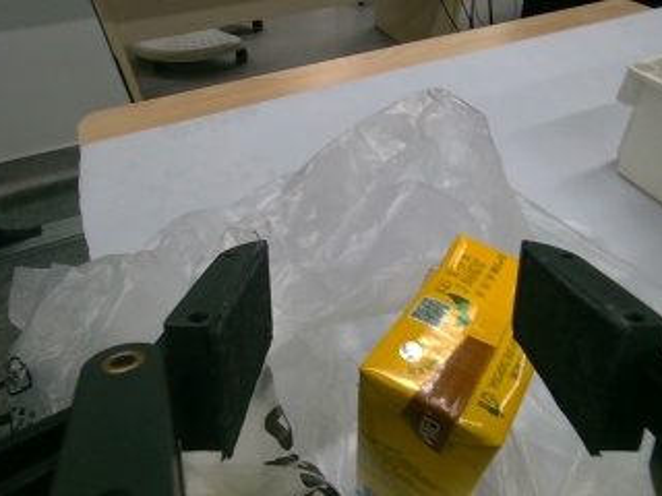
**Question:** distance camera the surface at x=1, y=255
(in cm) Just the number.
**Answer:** 118.1

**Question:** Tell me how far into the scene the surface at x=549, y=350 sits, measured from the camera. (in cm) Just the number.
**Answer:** 8.4

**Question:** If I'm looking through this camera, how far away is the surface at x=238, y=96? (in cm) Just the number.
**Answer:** 47.6

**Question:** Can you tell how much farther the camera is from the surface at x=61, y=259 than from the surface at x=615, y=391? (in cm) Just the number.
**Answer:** 109.3

